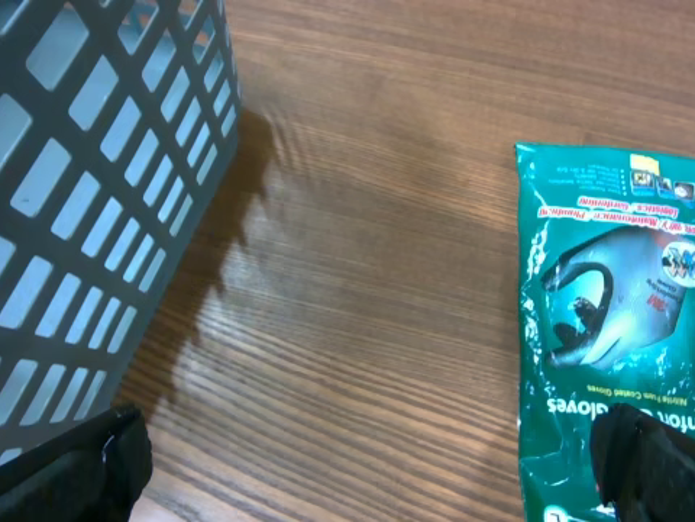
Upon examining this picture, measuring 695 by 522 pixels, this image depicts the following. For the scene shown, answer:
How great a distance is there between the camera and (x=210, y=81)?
0.260 metres

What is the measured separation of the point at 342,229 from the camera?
334 mm

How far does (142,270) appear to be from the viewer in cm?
26.1

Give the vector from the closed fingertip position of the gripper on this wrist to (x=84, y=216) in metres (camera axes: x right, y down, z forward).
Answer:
(-0.110, -0.052, 0.099)

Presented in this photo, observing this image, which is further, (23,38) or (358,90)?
(358,90)

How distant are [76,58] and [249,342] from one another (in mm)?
194

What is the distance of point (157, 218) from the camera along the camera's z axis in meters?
0.253

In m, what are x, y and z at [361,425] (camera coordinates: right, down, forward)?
(0.009, 0.102, 0.290)

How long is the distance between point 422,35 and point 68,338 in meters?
0.338

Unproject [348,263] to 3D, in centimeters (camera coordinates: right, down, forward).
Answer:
(0.1, 0.2, 32.5)

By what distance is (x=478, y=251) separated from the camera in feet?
1.061

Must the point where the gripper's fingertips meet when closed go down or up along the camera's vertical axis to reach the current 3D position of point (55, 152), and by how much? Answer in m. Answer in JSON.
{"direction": "up", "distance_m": 0.071}

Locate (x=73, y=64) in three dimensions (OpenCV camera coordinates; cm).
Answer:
(-9.0, -6.5, 16.0)

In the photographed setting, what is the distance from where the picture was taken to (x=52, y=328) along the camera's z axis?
0.658ft

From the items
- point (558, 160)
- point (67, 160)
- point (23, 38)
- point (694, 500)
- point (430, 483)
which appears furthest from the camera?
point (558, 160)

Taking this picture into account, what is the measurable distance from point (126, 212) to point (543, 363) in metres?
0.246

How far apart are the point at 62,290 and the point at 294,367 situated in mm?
145

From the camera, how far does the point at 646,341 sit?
0.921 feet

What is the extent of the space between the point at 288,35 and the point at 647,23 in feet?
1.007

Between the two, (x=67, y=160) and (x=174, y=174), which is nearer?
(x=67, y=160)

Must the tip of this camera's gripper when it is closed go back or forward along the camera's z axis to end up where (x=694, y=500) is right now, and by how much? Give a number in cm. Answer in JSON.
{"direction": "back", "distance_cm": 2.9}

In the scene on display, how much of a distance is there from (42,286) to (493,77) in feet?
1.109

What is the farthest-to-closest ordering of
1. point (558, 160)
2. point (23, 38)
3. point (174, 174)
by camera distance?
point (558, 160)
point (174, 174)
point (23, 38)

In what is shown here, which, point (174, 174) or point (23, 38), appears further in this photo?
point (174, 174)

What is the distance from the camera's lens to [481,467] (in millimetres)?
278

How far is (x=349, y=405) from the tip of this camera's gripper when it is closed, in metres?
0.207

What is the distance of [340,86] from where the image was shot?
0.375m
